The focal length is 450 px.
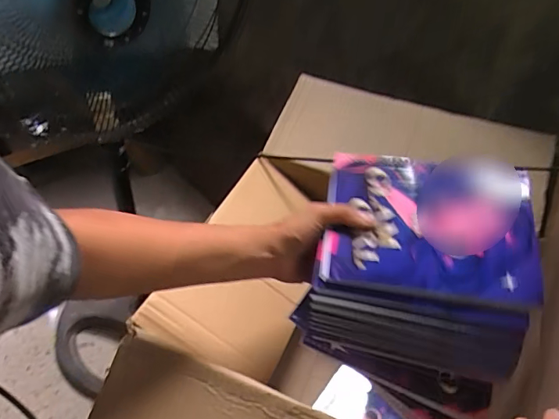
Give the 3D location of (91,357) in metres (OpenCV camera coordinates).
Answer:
(-0.497, 0.392, 1.200)

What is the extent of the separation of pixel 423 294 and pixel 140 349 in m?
0.29

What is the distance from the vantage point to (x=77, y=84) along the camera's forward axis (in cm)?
76.4

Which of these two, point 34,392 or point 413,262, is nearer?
point 413,262

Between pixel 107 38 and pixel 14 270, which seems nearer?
pixel 14 270

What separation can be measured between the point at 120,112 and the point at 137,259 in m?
0.42

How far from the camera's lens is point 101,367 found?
47.09 inches

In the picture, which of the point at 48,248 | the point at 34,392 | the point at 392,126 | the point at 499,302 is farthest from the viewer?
the point at 34,392

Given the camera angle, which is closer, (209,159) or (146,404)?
(146,404)

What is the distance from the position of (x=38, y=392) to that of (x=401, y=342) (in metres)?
1.03

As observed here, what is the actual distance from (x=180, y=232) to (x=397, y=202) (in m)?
0.22

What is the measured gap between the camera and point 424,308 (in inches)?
16.38

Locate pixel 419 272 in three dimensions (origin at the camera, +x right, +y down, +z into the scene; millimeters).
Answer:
(130, 58, 420)

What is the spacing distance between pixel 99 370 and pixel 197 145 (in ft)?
2.42

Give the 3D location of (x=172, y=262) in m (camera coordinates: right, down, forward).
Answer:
(-0.100, 0.049, 0.422)

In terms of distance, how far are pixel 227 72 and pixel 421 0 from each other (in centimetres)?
55.5

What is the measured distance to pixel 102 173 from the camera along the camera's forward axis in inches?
35.79

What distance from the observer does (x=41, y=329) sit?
1211mm

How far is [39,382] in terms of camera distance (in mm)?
1130

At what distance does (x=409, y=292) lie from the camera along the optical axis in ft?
1.36

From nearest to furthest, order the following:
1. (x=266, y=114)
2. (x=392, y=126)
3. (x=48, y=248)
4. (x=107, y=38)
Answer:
(x=48, y=248) → (x=107, y=38) → (x=392, y=126) → (x=266, y=114)

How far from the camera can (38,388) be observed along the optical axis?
1122 mm

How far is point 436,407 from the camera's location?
1.461 ft
